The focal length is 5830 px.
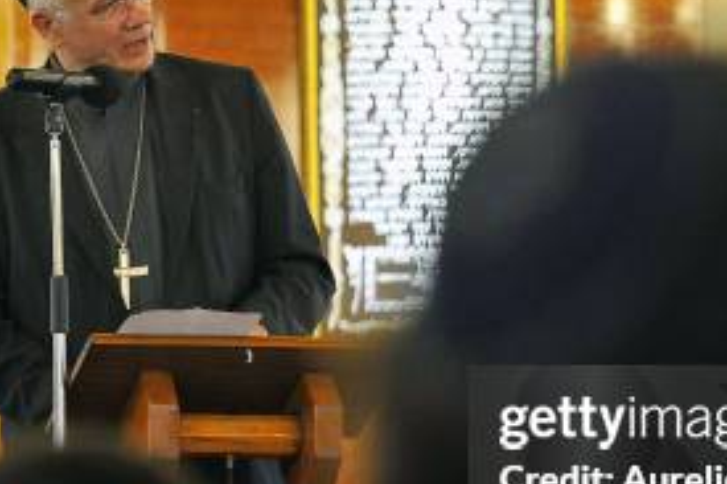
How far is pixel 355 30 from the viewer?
21066mm

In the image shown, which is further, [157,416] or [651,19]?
[651,19]

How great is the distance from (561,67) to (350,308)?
60.8ft

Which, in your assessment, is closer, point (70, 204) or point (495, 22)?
point (70, 204)

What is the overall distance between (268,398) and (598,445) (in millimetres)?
5721

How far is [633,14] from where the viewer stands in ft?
72.8

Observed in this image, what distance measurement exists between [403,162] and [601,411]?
60.5 ft

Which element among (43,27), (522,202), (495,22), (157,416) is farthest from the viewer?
(495,22)

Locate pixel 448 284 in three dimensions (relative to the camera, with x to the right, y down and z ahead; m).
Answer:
(0.03, 0.02, 2.25)

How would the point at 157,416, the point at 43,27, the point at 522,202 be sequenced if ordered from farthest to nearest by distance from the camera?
the point at 43,27 → the point at 157,416 → the point at 522,202

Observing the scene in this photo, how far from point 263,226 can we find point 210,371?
1.00 meters

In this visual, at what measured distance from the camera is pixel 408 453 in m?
2.34

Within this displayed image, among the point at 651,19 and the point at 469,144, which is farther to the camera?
the point at 651,19

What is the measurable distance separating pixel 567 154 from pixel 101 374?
18.5ft

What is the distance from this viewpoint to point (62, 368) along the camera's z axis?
26.7ft

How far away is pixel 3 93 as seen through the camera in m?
9.02

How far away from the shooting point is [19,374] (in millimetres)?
8507

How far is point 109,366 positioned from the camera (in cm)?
782

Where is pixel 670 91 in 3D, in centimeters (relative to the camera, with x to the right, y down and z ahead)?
(12, -6, 226)

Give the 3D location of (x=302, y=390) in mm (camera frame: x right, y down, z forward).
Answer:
(-85, 206, 8116)

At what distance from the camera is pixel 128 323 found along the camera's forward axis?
8093 mm

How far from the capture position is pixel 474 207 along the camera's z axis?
2214 millimetres

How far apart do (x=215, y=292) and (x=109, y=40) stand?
1.40ft
